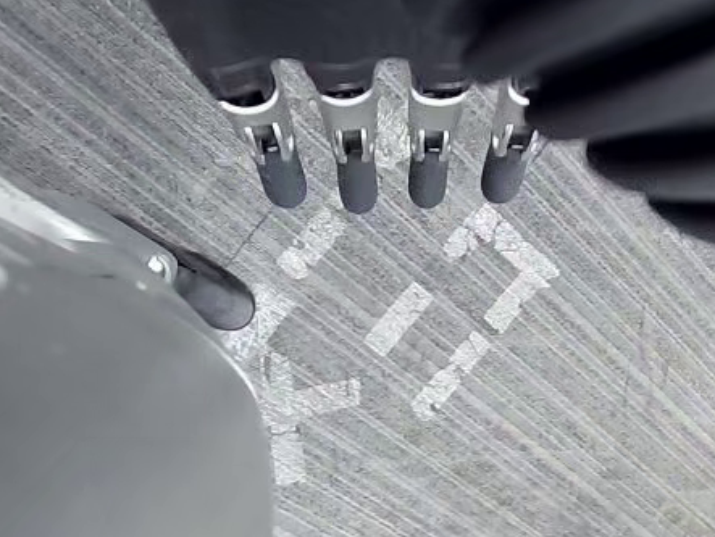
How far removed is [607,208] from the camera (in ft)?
2.277

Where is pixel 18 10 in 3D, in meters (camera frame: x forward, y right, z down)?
(0.497, -0.320, -0.246)

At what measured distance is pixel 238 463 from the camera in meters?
0.194

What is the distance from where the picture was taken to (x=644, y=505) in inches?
31.80

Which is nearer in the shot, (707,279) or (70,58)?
(70,58)

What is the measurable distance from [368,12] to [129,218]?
21.06 inches

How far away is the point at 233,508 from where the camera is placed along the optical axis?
0.580 ft

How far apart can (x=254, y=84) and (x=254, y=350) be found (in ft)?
1.781

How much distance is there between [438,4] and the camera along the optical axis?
69 mm

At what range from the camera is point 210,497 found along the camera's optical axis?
164mm

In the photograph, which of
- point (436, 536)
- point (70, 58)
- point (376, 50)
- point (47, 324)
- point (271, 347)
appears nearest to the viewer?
point (376, 50)

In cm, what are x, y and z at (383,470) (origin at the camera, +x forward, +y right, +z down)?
(68.3, 3.7, 28.0)

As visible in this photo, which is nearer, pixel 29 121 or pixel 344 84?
pixel 344 84

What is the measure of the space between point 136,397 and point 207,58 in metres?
0.108

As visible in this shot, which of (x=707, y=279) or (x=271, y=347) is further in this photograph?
(x=707, y=279)

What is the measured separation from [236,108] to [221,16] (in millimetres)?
18

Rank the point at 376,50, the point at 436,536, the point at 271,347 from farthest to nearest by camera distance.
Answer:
the point at 436,536
the point at 271,347
the point at 376,50

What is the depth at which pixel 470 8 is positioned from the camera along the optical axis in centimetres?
6.7

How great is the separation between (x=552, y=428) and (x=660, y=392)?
0.218 m

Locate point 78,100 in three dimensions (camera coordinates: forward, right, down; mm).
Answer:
(522, -277, -169)

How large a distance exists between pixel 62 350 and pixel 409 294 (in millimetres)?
520

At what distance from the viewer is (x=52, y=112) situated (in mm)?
519

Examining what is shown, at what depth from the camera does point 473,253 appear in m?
0.659
